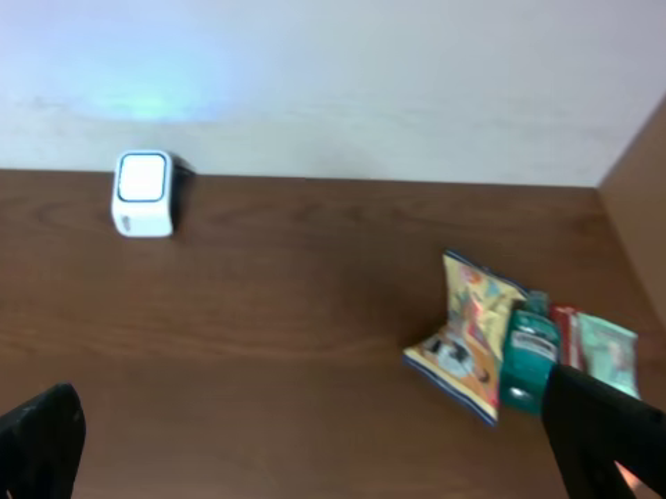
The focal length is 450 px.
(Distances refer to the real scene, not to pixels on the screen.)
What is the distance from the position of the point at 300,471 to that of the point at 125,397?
0.247 metres

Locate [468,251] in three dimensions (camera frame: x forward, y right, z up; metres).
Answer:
(0.763, 0.223, -0.003)

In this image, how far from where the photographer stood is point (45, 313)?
629 mm

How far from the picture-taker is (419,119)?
73.1 cm

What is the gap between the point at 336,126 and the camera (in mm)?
736

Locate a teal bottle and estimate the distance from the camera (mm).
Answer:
(527, 362), 627 mm

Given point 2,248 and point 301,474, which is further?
point 2,248

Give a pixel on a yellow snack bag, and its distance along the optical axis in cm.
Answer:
[471,333], 59.7 cm

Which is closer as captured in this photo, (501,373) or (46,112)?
(501,373)

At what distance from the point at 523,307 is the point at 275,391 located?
38.2cm

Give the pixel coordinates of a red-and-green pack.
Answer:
(595, 345)

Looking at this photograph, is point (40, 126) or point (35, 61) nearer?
point (35, 61)

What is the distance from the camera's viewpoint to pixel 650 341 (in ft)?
2.284

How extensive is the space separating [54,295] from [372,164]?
558mm

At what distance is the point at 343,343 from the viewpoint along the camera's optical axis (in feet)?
2.128

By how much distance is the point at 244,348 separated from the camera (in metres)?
0.630

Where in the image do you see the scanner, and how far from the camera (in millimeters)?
(143, 194), 683 millimeters

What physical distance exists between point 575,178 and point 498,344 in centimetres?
39.6

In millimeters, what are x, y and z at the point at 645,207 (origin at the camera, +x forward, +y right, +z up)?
(752, 500, 68)

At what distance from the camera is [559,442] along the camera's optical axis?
90 millimetres

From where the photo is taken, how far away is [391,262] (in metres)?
0.736
